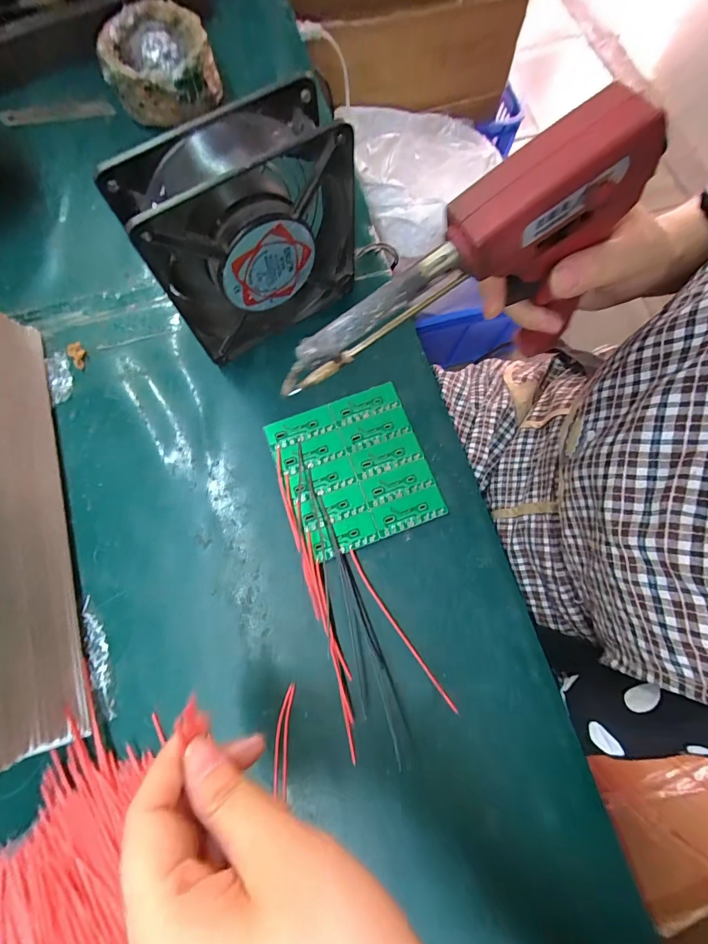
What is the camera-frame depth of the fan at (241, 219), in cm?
23.7
